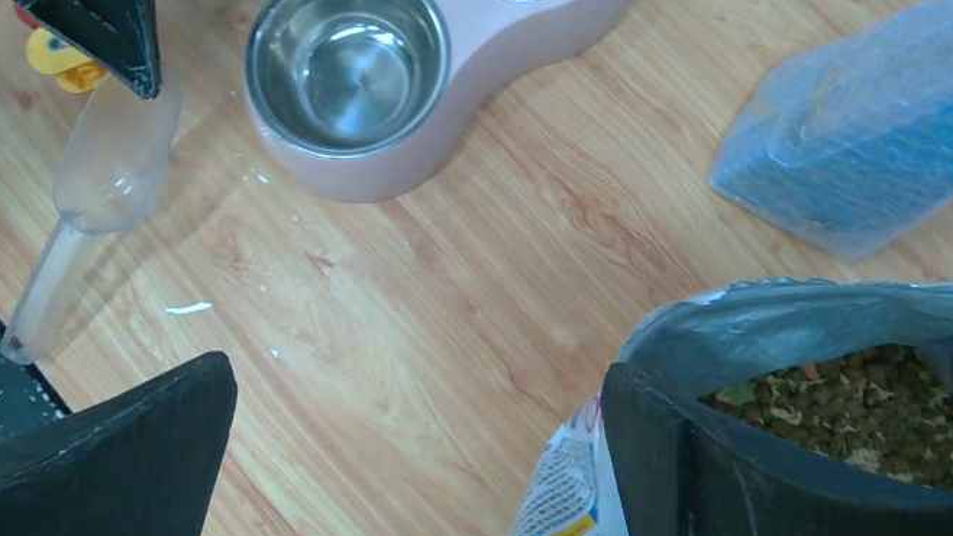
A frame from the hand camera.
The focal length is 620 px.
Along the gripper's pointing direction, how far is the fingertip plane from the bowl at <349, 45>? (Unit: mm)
336 mm.
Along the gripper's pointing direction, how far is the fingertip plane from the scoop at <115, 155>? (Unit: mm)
249 mm.
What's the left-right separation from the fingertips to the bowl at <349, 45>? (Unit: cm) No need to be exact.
Should be 6 cm left.
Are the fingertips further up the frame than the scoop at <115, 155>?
No.
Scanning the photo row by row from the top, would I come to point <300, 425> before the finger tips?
No.
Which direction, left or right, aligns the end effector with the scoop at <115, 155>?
Left, judging by the image.
